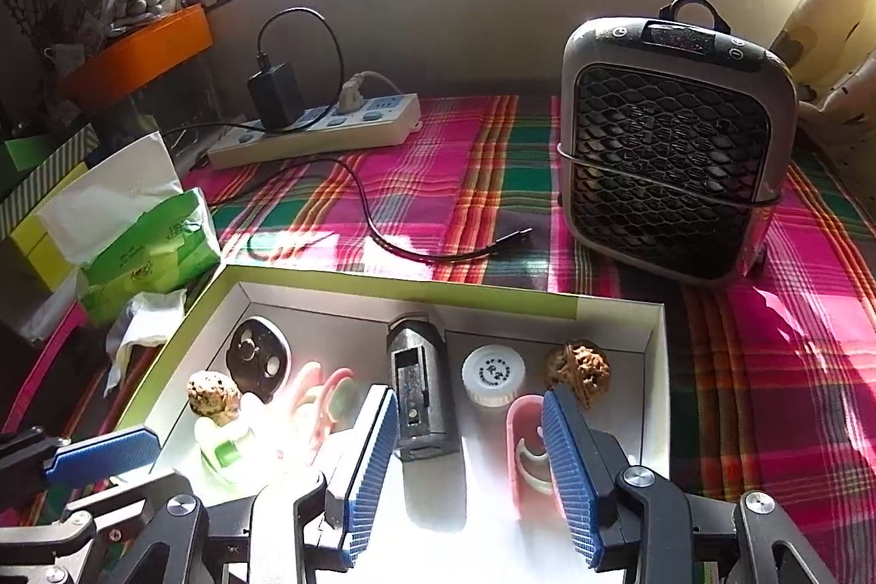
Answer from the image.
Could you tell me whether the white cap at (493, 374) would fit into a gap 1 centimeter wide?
Nope
